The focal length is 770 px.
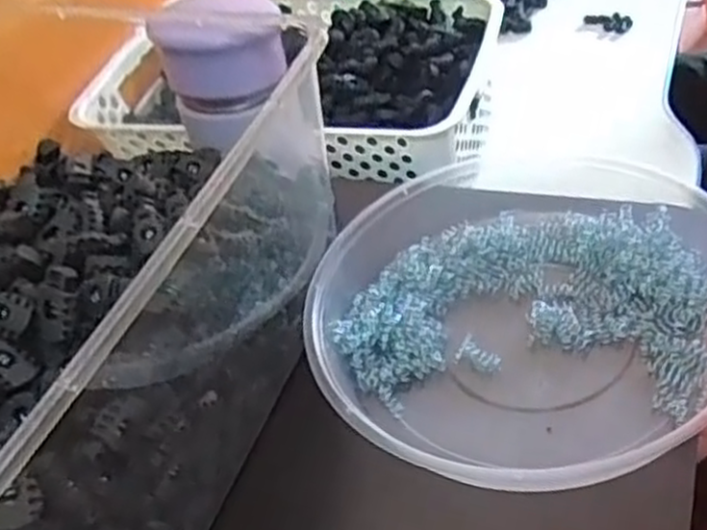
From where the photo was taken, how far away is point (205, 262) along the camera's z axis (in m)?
0.34

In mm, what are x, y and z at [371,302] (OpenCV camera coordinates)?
(12, 22, 444)

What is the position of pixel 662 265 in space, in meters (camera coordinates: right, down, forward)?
(0.174, -0.002, 0.416)

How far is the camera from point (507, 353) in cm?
41.3

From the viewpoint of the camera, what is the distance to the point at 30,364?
1.084ft

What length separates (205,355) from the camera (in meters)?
0.34

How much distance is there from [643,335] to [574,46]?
1.812 ft

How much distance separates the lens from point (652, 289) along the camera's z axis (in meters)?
0.41

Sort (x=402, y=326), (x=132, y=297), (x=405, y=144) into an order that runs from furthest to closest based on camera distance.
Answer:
(x=405, y=144) → (x=402, y=326) → (x=132, y=297)

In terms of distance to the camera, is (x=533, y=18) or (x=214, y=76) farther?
(x=533, y=18)

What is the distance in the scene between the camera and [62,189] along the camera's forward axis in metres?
0.41

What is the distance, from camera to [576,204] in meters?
0.49

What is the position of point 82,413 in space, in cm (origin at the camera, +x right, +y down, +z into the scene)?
(-9.9, 5.8, 31.3)

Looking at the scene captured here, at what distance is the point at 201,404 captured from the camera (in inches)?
13.86

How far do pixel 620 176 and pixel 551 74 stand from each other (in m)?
0.16

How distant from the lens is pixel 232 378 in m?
0.37

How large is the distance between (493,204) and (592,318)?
12.0 centimetres

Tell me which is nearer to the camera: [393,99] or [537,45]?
[393,99]

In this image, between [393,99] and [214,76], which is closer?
[214,76]

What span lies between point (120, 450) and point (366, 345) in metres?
0.15

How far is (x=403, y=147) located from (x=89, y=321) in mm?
303

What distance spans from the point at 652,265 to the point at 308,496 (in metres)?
0.26

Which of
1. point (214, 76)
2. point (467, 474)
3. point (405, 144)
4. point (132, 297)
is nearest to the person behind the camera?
point (132, 297)
